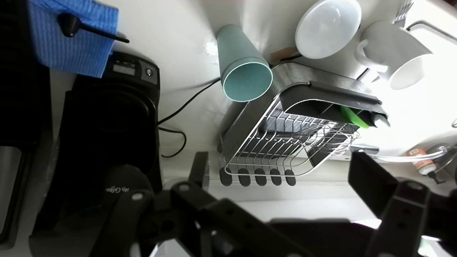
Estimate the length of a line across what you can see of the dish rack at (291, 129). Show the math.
True size: about 42.3 cm
Edges: (223, 184), (347, 77)
Size in pixels = sqrt((347 - 223)^2 + (184 - 77)^2) = 164 px
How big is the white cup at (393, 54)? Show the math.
True size: about 15.8 cm
Edges: (364, 31), (422, 77)
Size in pixels = sqrt((422 - 364)^2 + (77 - 31)^2) = 74 px
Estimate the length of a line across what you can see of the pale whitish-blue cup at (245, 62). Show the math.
True size: about 7.8 cm
Edges: (219, 65), (264, 60)
Size in pixels = sqrt((264 - 219)^2 + (65 - 60)^2) = 45 px
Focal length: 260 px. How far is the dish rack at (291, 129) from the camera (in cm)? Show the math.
Depth = focal length * true size / size in pixels = 260 * 42.3 / 164 = 67.1 cm
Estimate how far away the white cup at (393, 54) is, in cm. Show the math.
Depth = focal length * true size / size in pixels = 260 * 15.8 / 74 = 55.5 cm
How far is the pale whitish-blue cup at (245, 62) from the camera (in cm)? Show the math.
Depth = focal length * true size / size in pixels = 260 * 7.8 / 45 = 45.1 cm
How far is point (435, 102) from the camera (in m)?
0.887
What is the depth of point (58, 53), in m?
0.450
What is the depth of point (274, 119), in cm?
68.9
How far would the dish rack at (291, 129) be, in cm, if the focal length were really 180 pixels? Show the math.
Depth = focal length * true size / size in pixels = 180 * 42.3 / 164 = 46.4 cm
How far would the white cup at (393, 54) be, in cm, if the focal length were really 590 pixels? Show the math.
Depth = focal length * true size / size in pixels = 590 * 15.8 / 74 = 126.0 cm
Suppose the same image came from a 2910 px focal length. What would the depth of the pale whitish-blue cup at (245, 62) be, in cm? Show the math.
Depth = focal length * true size / size in pixels = 2910 * 7.8 / 45 = 504.4 cm
